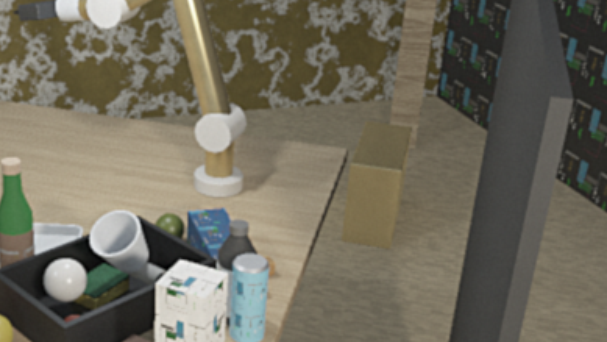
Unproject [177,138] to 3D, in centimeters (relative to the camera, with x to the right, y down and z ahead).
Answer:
(-29.2, -7.6, 209.4)

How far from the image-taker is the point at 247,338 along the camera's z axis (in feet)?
4.515

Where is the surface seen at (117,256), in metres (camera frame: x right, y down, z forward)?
(-0.286, 0.133, 1.381)

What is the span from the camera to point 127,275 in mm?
1473

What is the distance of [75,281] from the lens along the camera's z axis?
54.04 inches

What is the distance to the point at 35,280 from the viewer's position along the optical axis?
1428mm

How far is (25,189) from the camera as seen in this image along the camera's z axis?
1792 mm

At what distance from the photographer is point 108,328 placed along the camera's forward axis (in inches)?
51.94

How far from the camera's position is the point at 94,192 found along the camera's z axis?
71.07 inches

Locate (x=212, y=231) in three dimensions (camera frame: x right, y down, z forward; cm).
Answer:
(-15.6, 10.5, 156.8)

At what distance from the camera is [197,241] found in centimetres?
157.8

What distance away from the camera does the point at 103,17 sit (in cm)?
171.9
